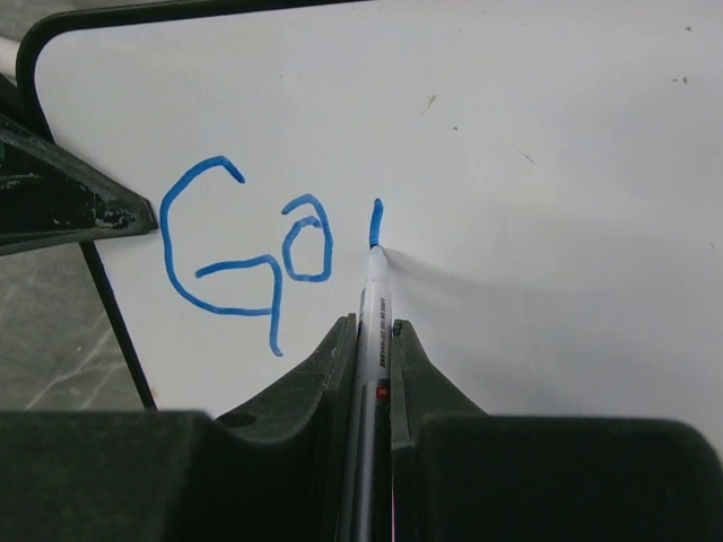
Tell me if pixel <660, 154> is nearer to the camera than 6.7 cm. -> no
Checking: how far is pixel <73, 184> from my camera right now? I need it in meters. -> It's roughly 0.180 m from the lens.
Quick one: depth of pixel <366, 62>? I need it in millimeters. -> The camera is 161 mm from pixel <366, 62>.
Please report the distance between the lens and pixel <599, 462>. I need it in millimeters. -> That's 32 mm.
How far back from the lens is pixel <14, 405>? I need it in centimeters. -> 35.6 cm from the camera.
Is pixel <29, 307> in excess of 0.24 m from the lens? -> yes
